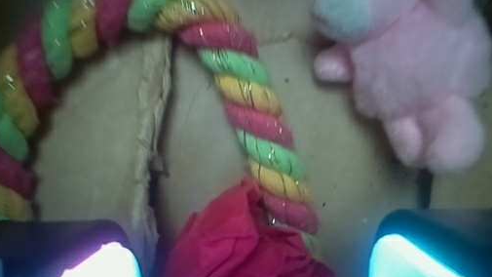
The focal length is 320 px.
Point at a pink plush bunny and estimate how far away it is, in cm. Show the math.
Position in the image: (405, 23)
Edges: (330, 38), (472, 5)
Size in the image = √((472 − 330)² + (38 − 5)²) = 146 px
Actual size ≈ 4.0 cm
Depth = focal length × actual size / size in the image = 320 × 4.0 / 146 = 8.8 cm
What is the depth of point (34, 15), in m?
0.107
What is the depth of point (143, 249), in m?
0.100
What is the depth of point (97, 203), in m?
0.108
